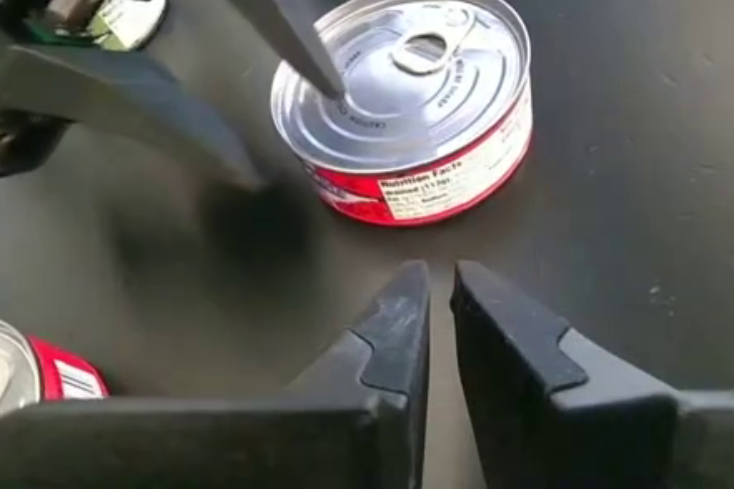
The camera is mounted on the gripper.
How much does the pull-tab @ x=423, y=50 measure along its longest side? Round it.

3 cm

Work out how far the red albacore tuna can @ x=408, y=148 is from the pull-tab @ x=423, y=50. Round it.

4 cm

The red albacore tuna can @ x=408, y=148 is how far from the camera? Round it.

15 cm

